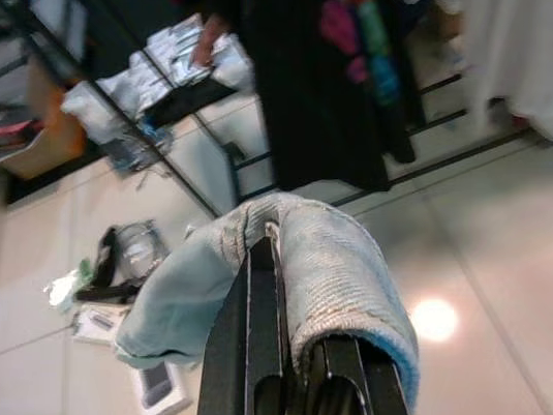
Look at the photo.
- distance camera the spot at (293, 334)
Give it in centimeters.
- It's roughly 7.0 cm from the lens.
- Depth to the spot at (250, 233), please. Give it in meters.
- Its depth is about 0.117 m.
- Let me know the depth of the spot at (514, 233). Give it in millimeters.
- 939 mm from the camera.
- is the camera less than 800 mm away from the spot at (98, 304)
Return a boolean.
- False
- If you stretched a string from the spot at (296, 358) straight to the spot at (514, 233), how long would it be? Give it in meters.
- 1.011 m or so.
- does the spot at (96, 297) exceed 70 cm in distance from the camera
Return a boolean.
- True
